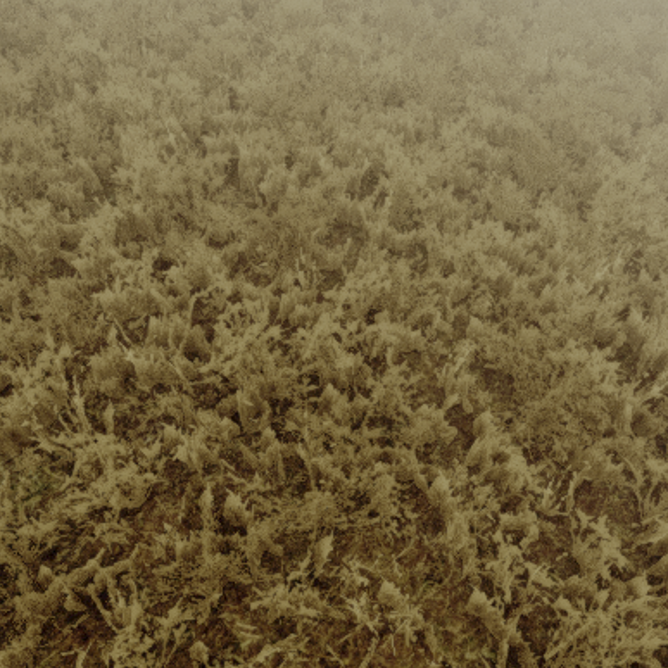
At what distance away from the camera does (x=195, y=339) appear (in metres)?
4.28

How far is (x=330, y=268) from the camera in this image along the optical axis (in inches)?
198

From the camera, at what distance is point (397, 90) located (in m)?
6.46

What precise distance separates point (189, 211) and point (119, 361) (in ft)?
5.30

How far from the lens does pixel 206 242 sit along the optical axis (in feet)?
16.3

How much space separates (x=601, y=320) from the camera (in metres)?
4.31

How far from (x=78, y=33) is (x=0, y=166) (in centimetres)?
309

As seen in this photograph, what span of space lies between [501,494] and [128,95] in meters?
5.08

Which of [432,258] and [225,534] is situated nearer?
[225,534]

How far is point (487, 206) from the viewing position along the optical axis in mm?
5740

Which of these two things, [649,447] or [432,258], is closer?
[649,447]

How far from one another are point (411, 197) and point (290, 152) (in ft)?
5.74

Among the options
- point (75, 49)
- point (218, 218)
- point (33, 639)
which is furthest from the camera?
point (75, 49)

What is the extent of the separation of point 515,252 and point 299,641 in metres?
3.51

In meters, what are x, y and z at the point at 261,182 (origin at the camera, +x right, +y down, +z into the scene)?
(-0.68, -1.50, 5.36)

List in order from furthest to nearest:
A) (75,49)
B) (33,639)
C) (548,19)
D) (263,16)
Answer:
(548,19)
(263,16)
(75,49)
(33,639)

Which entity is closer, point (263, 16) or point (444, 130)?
point (444, 130)

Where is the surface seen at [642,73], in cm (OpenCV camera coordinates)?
(470, -397, 766)

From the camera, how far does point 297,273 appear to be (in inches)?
193

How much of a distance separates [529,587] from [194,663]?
187 cm

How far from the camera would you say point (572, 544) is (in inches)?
144

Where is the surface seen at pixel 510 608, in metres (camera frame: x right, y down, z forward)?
(1.09, 1.66, 3.42)

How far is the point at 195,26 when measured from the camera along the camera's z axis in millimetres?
7436
